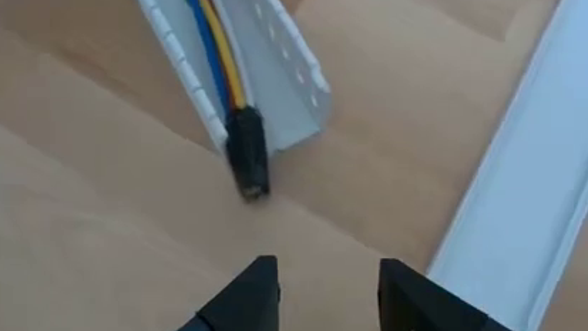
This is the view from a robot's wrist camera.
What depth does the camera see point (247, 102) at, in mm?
about 233 mm
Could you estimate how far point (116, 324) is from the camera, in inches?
about 8.0 in
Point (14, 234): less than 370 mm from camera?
yep
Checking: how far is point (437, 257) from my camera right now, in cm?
about 21.1 cm
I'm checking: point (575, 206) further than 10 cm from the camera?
yep
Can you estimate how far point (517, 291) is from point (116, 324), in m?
about 0.182 m
